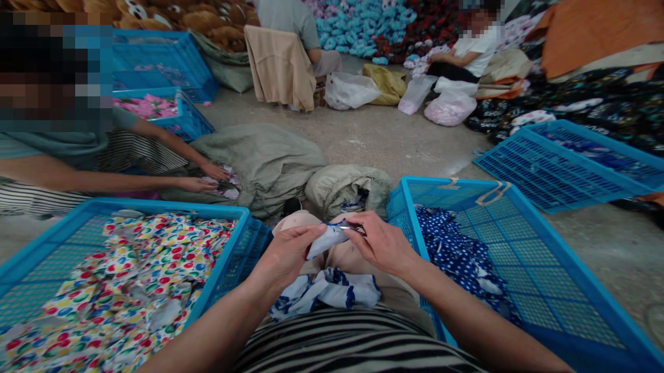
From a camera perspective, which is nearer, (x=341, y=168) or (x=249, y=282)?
(x=249, y=282)

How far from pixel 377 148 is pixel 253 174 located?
40.28 inches

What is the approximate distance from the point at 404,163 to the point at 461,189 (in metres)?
0.597

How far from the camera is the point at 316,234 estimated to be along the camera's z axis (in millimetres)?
244

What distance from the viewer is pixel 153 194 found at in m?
0.900

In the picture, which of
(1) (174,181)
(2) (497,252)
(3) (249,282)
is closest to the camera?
(3) (249,282)

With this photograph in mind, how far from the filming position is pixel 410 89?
1674 millimetres

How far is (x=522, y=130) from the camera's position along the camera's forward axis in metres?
1.049

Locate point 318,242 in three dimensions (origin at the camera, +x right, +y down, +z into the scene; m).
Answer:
(-0.029, 0.116, 0.261)

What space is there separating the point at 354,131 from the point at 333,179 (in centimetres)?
96.1

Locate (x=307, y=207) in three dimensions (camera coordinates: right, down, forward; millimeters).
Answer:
(-177, 148, 980)

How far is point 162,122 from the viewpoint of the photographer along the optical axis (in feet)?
2.482

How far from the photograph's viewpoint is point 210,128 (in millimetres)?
1120

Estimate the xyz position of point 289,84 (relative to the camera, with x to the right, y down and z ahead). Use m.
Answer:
(-0.374, -1.100, 1.280)

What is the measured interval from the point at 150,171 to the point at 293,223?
3.302ft

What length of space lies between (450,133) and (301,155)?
5.374 ft

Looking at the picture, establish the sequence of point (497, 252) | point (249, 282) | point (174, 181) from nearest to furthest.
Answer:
1. point (249, 282)
2. point (174, 181)
3. point (497, 252)

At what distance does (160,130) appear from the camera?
672 millimetres

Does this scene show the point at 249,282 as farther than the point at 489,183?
No

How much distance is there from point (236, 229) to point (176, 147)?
675 millimetres

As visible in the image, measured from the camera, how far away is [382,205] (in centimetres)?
76.5

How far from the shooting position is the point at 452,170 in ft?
4.359

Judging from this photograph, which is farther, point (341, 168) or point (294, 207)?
point (294, 207)
